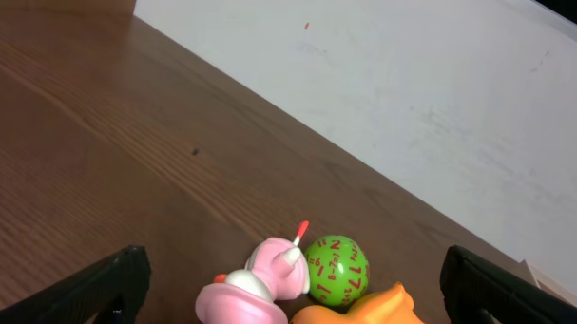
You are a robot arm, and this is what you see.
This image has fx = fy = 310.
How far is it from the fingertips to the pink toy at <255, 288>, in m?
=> About 0.147 m.
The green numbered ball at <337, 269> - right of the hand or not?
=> Yes.
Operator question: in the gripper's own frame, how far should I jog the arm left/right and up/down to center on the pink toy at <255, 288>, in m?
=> Move the gripper 0.025 m to the left and 0.115 m down.
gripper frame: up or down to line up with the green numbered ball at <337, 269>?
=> Shift down.
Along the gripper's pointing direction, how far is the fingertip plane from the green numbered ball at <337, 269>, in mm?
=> About 130 mm along the axis.
